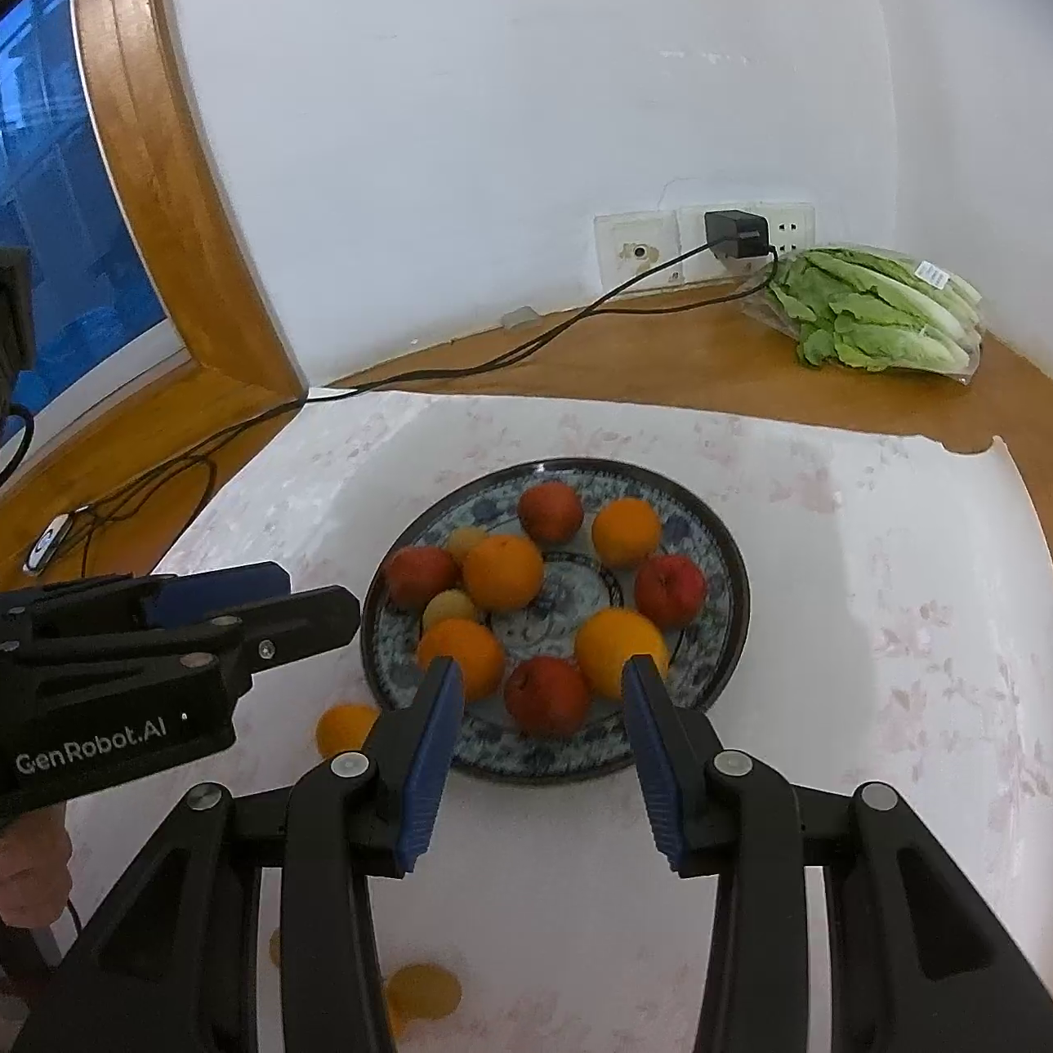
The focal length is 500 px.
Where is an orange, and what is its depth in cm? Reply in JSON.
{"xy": [618, 634], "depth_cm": 18.0}
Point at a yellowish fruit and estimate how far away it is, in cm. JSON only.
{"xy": [451, 604], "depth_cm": 21.4}
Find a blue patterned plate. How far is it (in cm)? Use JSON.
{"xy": [582, 586], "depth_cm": 23.5}
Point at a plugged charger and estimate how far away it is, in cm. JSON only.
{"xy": [737, 236], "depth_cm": 37.4}
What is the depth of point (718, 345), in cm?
38.7
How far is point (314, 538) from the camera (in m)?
0.30
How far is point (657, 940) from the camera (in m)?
0.13
